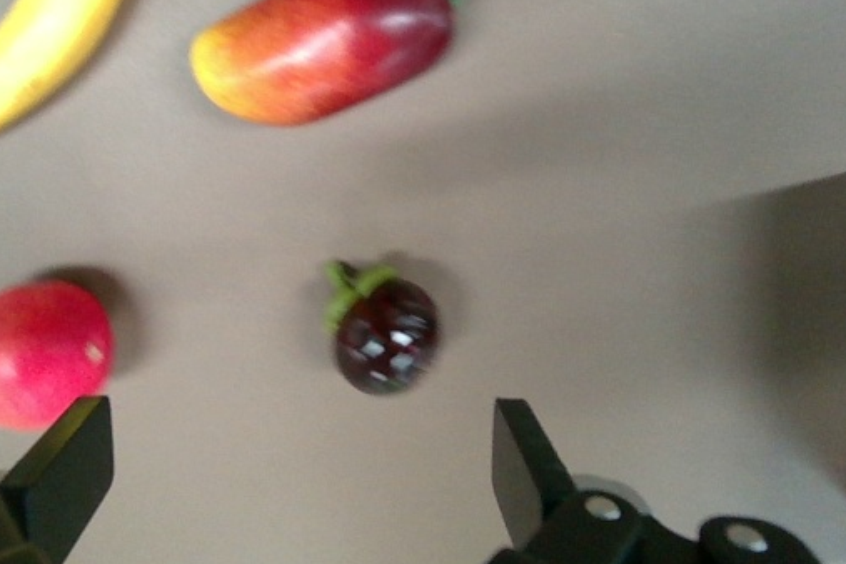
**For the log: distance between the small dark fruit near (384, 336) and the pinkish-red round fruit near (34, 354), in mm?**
173

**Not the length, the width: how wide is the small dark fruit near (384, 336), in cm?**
5.6

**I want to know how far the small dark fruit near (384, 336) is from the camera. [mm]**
321

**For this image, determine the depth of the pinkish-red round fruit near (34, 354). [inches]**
12.4

